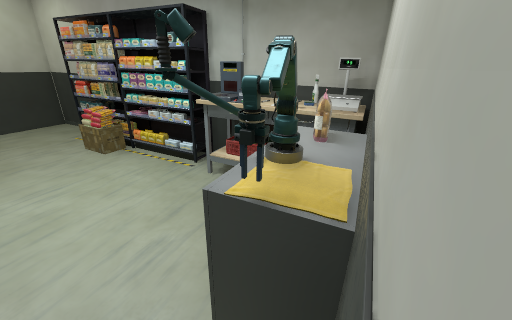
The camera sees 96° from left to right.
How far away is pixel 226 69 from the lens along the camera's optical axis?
8.166 ft

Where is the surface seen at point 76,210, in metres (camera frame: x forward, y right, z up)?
(1.995, -1.546, -0.435)

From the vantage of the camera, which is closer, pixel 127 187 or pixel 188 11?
pixel 127 187

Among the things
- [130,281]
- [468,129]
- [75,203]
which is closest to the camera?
[468,129]

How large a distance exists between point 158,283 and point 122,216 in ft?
2.738

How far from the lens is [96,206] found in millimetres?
2056

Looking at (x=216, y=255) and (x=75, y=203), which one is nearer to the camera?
(x=216, y=255)

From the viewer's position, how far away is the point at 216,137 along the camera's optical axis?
10.559 ft

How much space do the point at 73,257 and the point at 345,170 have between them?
1769 millimetres

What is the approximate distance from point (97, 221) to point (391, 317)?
223.2 cm

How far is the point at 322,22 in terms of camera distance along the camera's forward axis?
2219 mm

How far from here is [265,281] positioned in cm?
69.2

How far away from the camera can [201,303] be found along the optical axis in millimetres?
1241

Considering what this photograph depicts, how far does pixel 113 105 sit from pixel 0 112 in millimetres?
2059

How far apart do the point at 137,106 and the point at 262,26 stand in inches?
93.01

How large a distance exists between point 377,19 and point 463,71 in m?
2.472

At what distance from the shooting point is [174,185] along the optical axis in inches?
96.11

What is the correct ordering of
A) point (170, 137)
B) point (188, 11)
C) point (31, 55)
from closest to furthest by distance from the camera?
point (188, 11)
point (170, 137)
point (31, 55)

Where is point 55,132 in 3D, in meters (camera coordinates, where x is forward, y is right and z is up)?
(4.171, -3.612, 0.495)

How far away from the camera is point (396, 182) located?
7.91 inches

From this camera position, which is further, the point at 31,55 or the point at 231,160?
the point at 31,55

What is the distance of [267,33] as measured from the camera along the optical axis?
247.1cm

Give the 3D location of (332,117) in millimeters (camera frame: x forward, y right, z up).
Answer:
(1862, 615, 342)
